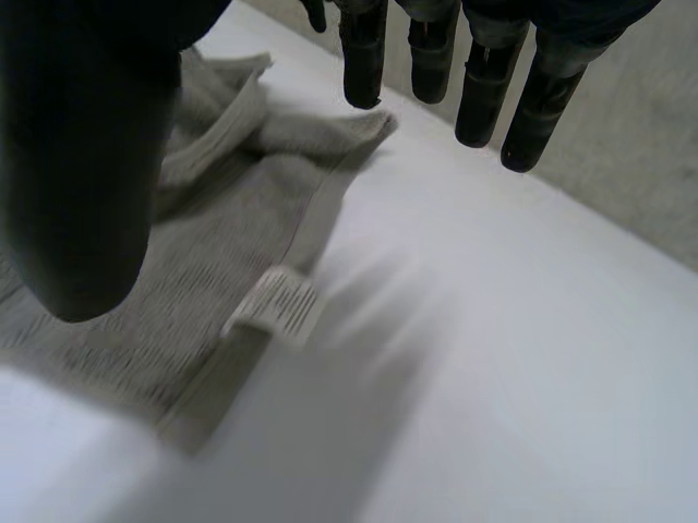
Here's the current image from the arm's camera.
* **pixel (405, 31) depth from viewpoint:** 0.708 meters
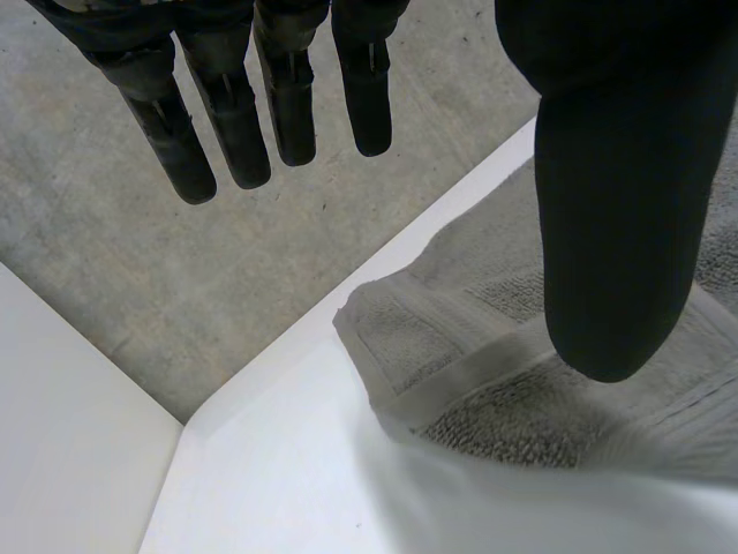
* **pixel (21, 359) depth from viewpoint:** 0.466 meters
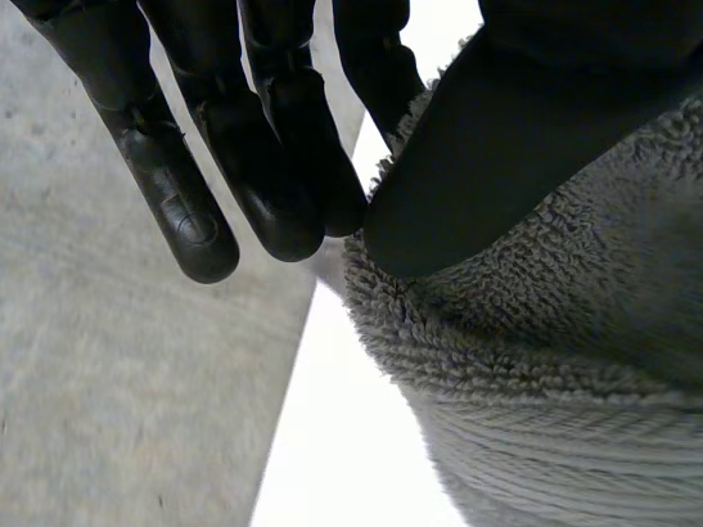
* **pixel (225, 424) depth from viewpoint:** 0.557 meters
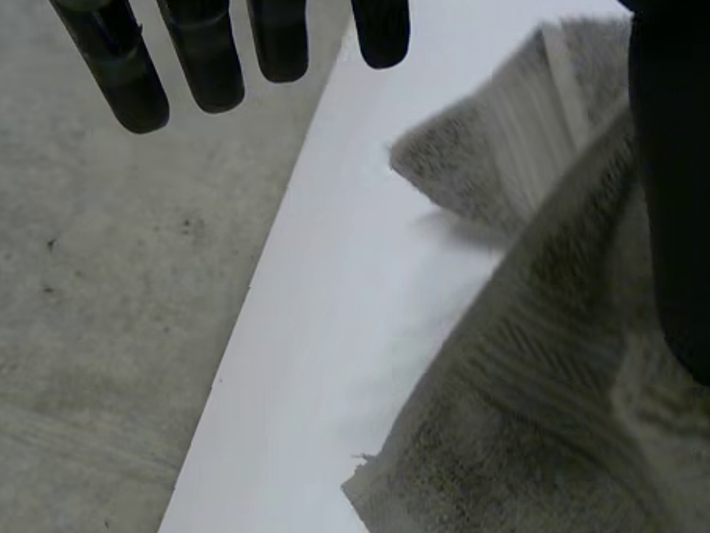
* **pixel (159, 304) depth from viewpoint:** 0.547 meters
